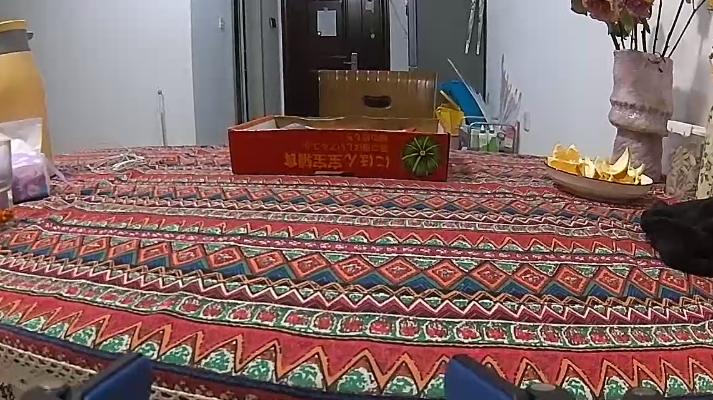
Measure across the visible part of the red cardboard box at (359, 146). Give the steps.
True size ≈ 32.1 cm
Endpoints: (229, 142), (449, 150)
Apparent size = √((449 - 229)² + (150 - 142)²) = 220 px
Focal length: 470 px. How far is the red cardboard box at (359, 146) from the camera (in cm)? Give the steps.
Depth = focal length × true size / apparent size = 470 × 32.1 / 220 = 68.6 cm
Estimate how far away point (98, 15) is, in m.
2.88
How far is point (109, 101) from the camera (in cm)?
310.7
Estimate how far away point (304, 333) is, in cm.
27.4
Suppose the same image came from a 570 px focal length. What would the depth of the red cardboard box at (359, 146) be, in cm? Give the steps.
Depth = focal length × true size / apparent size = 570 × 32.1 / 220 = 83.2 cm
